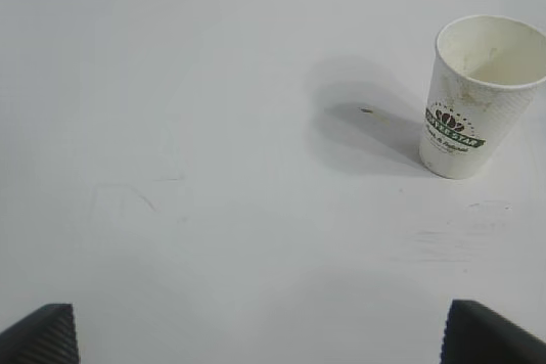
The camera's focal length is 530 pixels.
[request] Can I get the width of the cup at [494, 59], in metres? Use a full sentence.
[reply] A gripper closing on the cup at [494, 59] needs an opening of about 0.075 m.
